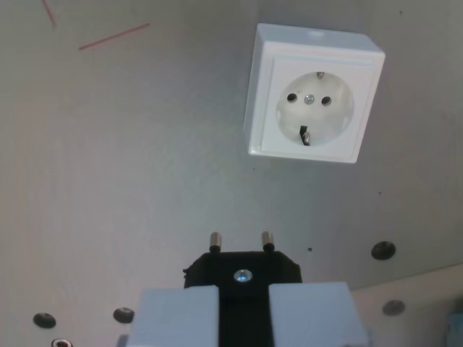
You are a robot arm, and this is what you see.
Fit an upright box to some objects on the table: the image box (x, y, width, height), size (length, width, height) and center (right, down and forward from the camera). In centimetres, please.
white power socket: [245, 24, 140, 139]; [6.2, 6.1, 5.4]; [4.1, -4.7, 24.8] cm

